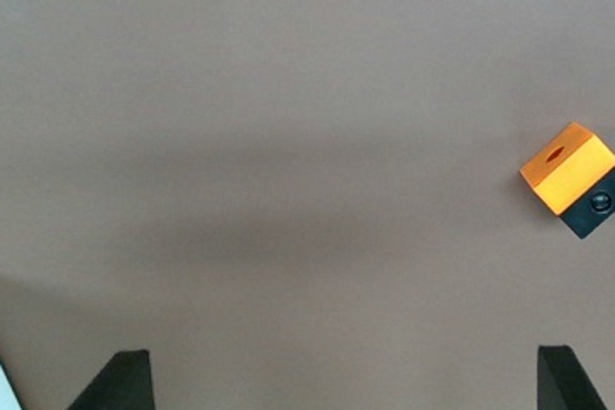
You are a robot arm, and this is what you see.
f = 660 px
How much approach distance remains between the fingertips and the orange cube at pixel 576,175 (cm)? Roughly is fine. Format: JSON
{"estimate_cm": 40}

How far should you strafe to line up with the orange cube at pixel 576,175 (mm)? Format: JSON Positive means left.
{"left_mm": -178}

